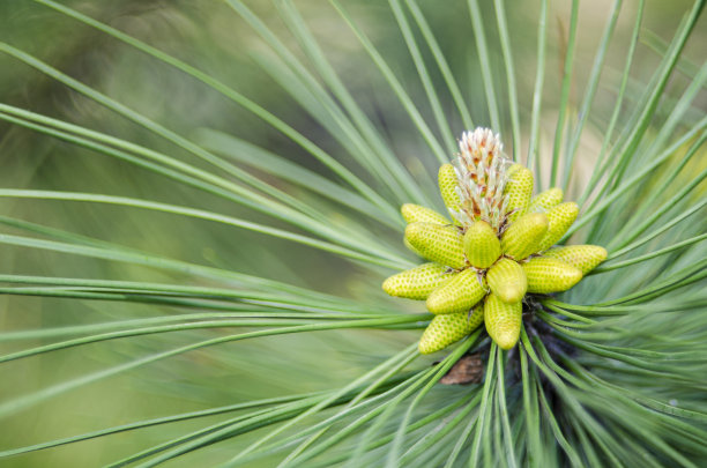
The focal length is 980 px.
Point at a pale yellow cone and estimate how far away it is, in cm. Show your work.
Position in the image: (417, 281)
Opposite edges: (384, 290), (456, 273)
Apparent size = √((456 − 384)² + (290 − 273)²) = 74 px
Actual size ≈ 1.9 cm
Depth = focal length × actual size / apparent size = 980 × 1.9 / 74 = 25.2 cm
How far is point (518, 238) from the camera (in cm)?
23.8
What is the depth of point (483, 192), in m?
0.25
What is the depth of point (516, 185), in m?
0.25
